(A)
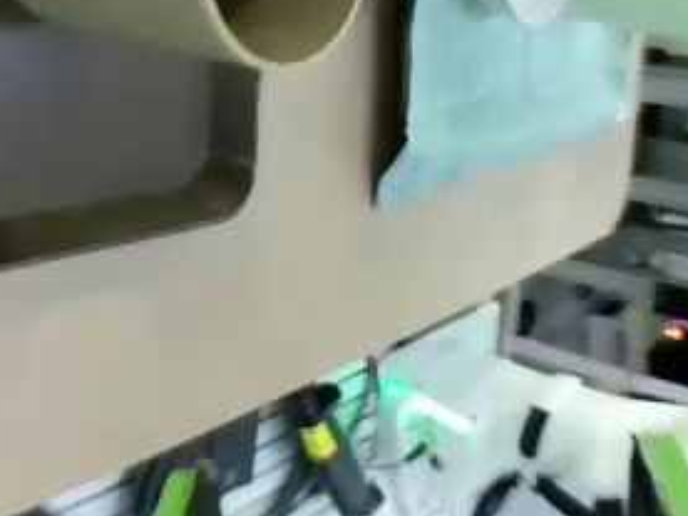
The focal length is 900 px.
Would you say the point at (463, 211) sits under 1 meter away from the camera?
Yes.
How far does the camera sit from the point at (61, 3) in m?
0.367
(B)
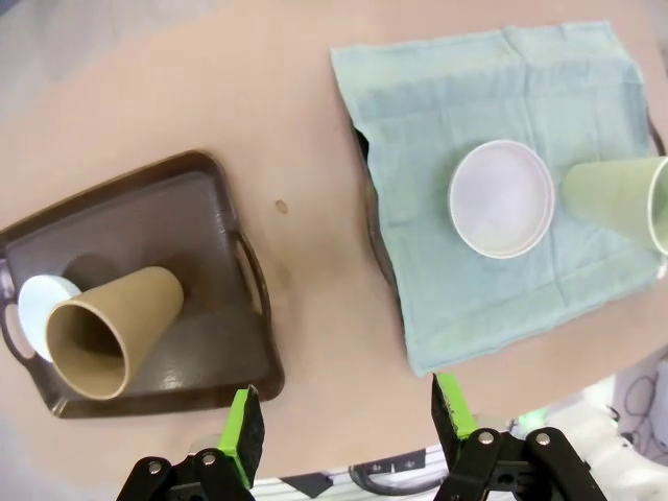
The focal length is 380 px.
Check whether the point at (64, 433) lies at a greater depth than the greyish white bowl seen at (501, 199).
Yes.
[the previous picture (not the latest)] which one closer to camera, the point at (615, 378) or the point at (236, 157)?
point at (236, 157)
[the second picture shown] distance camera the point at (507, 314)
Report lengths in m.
0.400
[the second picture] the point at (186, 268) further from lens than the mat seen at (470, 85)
Yes.
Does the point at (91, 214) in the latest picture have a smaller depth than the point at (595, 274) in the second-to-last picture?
Yes.
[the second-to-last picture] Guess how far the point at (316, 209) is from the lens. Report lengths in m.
0.615
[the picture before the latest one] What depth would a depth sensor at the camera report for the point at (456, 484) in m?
1.022
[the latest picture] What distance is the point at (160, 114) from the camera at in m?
0.365
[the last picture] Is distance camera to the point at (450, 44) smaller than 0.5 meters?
Yes.
